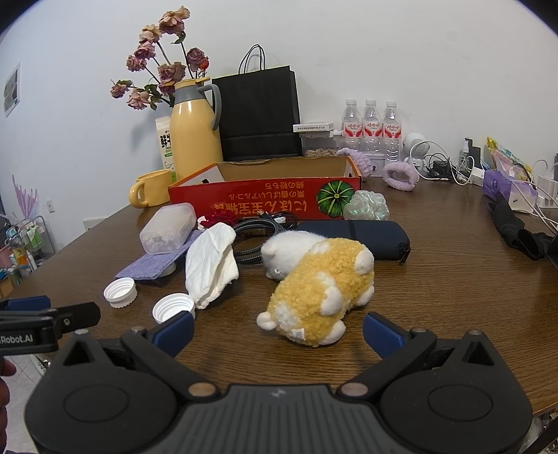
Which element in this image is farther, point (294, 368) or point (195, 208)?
point (195, 208)

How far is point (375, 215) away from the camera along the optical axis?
0.34m

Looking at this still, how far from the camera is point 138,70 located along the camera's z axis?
0.59m

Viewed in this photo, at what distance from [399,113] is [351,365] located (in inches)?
31.62

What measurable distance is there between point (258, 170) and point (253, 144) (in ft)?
0.56

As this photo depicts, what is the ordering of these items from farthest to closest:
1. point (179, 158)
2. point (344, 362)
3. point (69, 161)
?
point (69, 161)
point (179, 158)
point (344, 362)

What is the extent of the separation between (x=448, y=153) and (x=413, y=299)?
0.75 metres

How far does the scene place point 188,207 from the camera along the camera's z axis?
1.257 ft

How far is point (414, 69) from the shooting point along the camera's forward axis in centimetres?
59.2

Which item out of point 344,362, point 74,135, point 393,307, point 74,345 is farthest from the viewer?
point 74,135

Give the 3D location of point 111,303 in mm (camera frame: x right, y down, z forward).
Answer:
(-191, 59, 245)

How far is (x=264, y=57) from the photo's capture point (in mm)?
674

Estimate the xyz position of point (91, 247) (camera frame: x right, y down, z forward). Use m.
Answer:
(-0.373, -0.009, 0.418)

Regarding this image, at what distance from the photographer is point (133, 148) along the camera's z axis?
923mm

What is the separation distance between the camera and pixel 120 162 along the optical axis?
965 mm

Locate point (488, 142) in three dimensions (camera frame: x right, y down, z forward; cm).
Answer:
(71.5, -37.5, 61.2)

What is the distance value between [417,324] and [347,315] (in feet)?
0.21

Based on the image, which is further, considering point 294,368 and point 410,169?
point 410,169

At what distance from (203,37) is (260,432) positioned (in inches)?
40.94

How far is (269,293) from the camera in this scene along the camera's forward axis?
10.11 inches

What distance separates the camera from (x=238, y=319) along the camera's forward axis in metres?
0.23

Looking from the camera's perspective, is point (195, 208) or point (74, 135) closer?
point (195, 208)

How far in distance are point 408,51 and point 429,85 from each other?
130 mm
